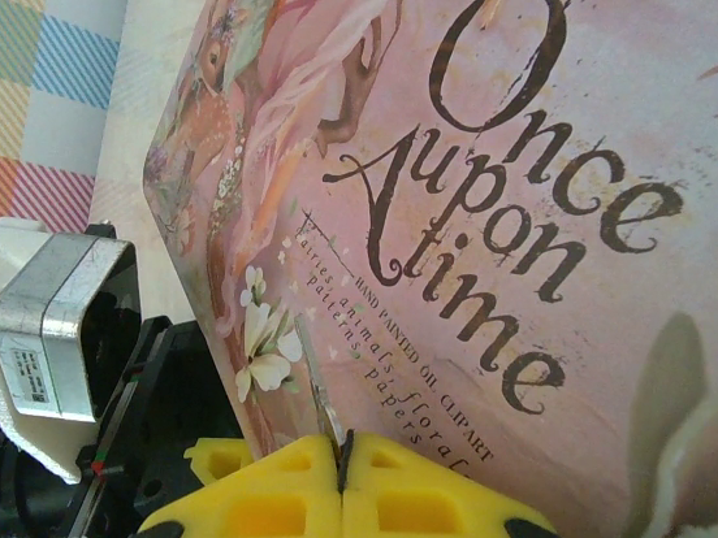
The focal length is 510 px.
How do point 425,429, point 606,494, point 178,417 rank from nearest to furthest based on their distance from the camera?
point 606,494, point 425,429, point 178,417

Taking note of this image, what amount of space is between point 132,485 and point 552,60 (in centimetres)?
16.2

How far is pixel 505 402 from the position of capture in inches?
3.67

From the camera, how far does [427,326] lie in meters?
0.107

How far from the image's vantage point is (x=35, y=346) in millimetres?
129

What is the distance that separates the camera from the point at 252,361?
0.137m

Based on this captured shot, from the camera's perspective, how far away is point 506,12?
0.331 ft

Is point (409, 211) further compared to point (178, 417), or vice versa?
point (178, 417)

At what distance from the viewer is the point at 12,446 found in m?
0.181

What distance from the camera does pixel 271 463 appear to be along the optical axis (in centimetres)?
7.8

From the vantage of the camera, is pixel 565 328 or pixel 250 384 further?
pixel 250 384

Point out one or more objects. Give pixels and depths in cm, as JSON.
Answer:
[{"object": "key", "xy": [321, 400], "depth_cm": 12.1}]

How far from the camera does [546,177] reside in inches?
3.60

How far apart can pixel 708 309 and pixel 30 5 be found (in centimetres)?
72.7

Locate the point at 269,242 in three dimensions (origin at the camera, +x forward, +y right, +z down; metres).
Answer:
(0.140, -0.025, -0.007)

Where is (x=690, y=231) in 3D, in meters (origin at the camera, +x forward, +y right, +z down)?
(0.075, 0.047, -0.005)

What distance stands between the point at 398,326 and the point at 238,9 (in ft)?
0.402

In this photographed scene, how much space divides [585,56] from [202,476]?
0.141 meters
